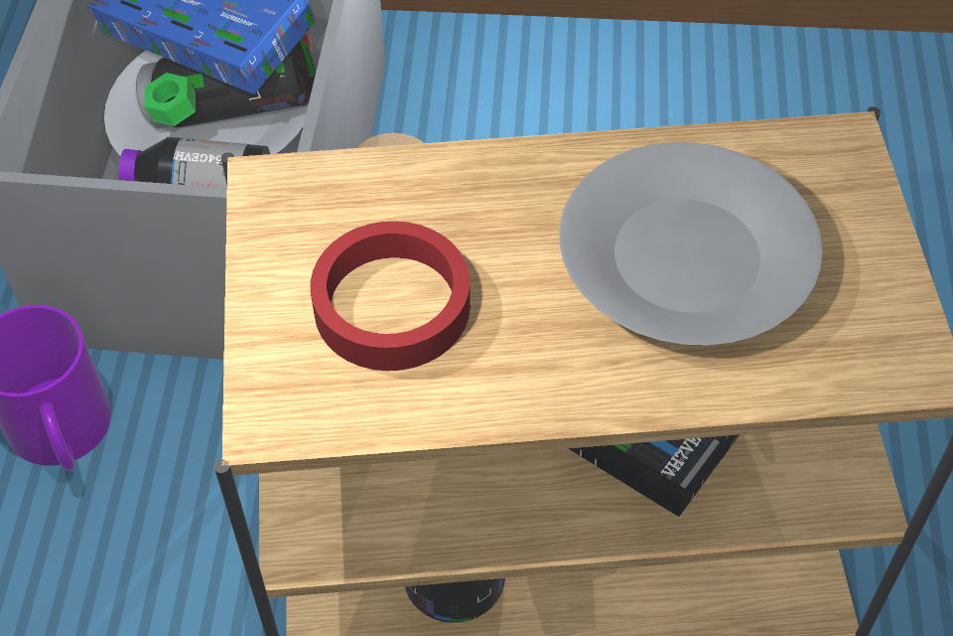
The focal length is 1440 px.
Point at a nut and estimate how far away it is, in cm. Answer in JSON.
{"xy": [166, 91], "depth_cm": 125.2}
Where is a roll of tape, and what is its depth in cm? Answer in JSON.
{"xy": [390, 246], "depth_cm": 89.6}
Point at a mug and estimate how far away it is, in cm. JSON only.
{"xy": [59, 405], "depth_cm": 114.7}
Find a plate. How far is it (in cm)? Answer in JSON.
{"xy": [690, 243], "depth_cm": 90.5}
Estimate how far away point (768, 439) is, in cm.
101.3
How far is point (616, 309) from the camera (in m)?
0.860
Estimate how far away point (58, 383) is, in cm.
112.8
